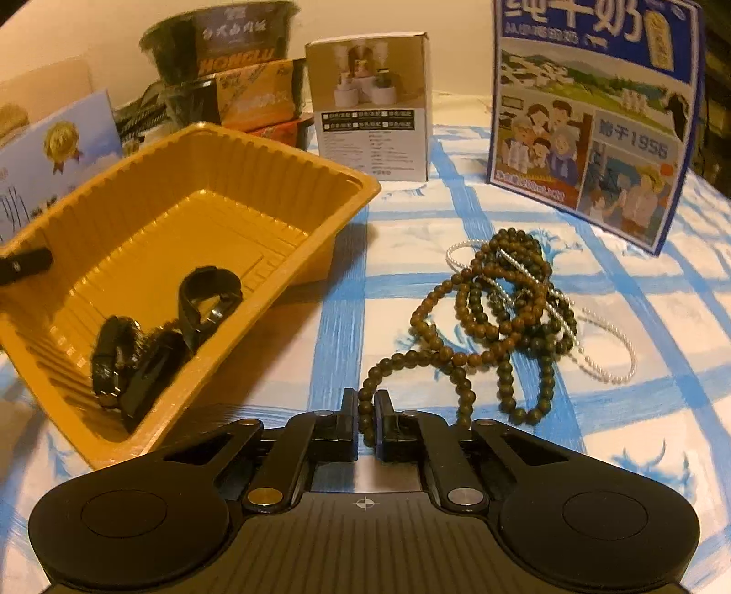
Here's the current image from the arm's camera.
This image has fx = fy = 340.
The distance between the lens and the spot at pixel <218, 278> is 0.223 m.
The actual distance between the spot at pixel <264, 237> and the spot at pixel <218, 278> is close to 0.076 m.
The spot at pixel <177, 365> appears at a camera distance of 0.178 m.
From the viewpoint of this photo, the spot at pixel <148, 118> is 0.706 m away.
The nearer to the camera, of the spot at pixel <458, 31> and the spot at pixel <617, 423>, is the spot at pixel <617, 423>.
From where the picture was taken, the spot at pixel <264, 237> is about 0.284 m away.
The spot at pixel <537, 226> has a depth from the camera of 0.291 m.
